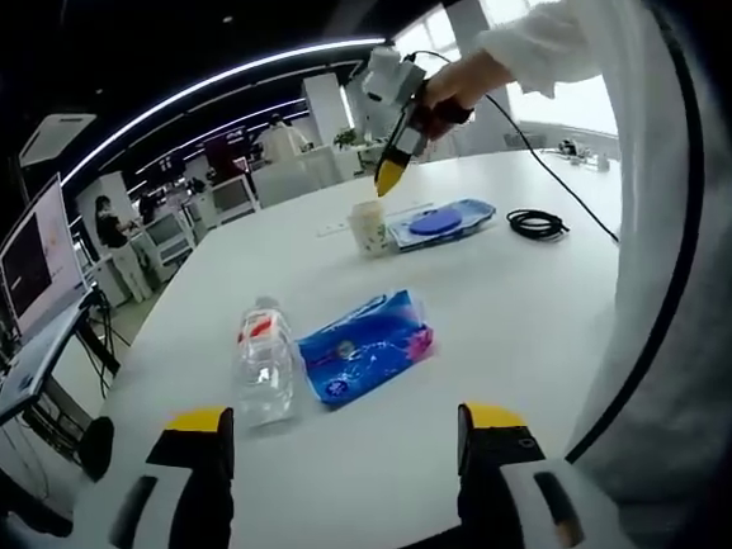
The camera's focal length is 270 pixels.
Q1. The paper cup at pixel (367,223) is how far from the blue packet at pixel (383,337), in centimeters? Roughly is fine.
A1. 21

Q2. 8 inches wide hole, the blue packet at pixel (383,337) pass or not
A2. yes

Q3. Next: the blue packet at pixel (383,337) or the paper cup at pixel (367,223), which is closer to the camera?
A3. blue packet

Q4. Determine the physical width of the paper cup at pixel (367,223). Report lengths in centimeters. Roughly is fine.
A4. 5

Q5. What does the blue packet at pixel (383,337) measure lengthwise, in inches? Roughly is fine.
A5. 5

